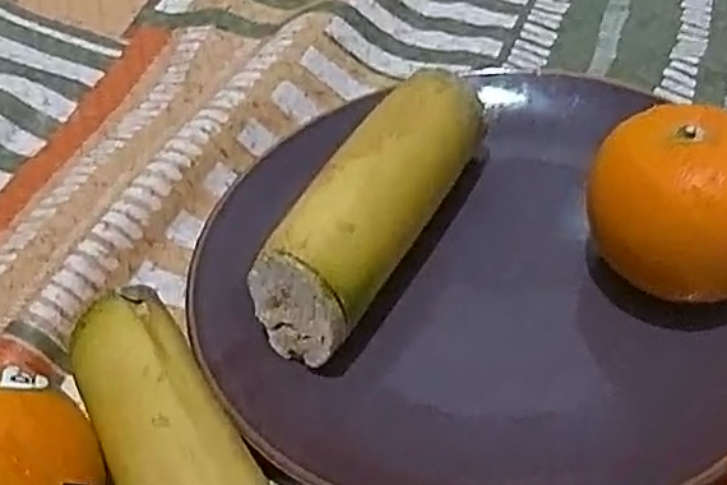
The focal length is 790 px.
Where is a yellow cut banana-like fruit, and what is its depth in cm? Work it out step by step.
Location: (328, 259)
Edges: (316, 175), (412, 246)
Span in pixels = sqrt((412 - 316)^2 + (246 - 175)^2) = 119 px
Physical span: about 3.5 cm
Distance = focal length * physical span / span in pixels = 790 * 3.5 / 119 = 23.2 cm
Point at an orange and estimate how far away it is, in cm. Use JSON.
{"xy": [689, 190], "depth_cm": 20.2}
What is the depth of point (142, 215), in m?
0.266
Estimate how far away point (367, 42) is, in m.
0.343
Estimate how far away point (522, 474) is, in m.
0.191
